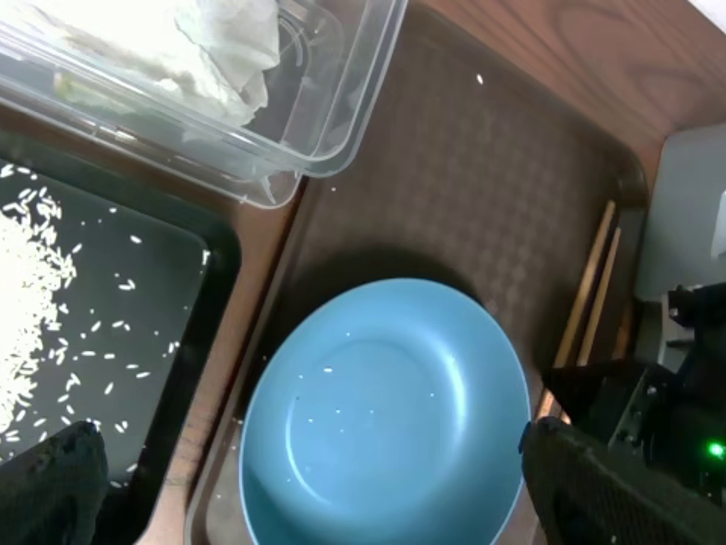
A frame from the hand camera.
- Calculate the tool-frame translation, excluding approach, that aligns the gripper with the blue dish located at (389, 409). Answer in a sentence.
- Shift 55 mm to the right and 161 mm down.
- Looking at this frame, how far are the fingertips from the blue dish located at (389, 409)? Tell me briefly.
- Approximately 257 mm.
